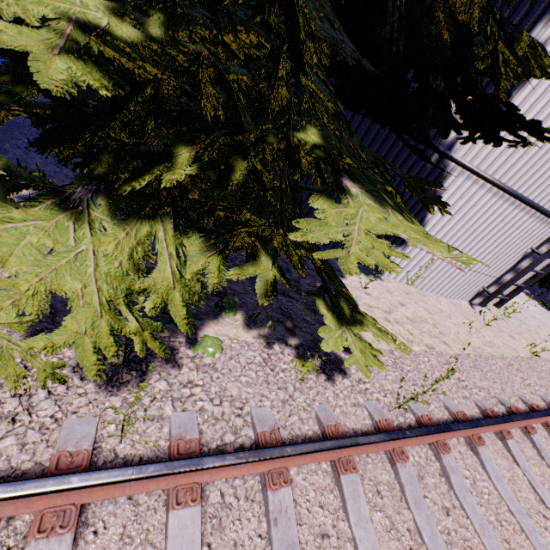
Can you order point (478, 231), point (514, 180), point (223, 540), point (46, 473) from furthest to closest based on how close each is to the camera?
1. point (478, 231)
2. point (514, 180)
3. point (223, 540)
4. point (46, 473)

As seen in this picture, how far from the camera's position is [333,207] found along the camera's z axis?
203cm

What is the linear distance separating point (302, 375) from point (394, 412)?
1.47 metres

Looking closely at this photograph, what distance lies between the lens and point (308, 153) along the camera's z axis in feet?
7.97

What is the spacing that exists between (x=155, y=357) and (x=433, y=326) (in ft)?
18.6

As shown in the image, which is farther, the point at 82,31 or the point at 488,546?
the point at 488,546

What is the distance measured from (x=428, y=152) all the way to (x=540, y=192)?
2637mm

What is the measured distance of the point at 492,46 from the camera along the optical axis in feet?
7.30

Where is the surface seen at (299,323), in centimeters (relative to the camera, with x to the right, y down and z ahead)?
(38, 75, 424)

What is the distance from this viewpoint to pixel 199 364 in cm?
298

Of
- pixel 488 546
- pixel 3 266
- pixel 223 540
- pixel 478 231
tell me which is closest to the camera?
pixel 3 266

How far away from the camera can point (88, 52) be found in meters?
1.54

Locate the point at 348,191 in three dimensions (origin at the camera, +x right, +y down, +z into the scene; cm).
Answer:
(60, -68, 224)

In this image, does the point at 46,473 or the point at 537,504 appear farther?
the point at 537,504

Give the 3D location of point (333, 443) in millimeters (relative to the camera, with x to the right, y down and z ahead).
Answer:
(556, 1587, 2598)

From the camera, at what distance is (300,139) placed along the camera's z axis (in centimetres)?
254

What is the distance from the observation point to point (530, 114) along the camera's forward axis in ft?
15.3

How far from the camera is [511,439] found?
404cm

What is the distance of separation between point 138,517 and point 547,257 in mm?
8943

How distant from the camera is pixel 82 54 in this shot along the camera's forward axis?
1.50 m

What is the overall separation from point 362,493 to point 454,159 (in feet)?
18.1

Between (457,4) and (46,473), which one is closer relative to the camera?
(46,473)

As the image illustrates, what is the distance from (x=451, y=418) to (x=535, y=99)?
5306mm
